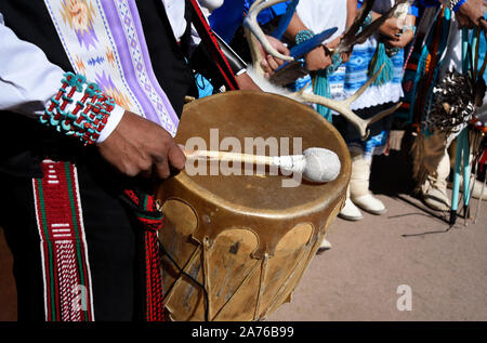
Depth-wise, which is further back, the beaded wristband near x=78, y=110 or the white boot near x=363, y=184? the white boot
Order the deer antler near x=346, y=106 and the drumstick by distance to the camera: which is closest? the drumstick
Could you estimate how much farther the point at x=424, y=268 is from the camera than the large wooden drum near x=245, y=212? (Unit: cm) 112 cm
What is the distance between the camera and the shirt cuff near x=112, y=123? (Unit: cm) 112 cm
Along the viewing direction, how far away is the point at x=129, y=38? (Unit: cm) 122 cm
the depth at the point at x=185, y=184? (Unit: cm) 121 cm
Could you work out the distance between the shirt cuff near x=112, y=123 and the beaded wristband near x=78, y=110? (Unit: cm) 6 cm
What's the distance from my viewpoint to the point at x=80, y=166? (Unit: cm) 118 cm
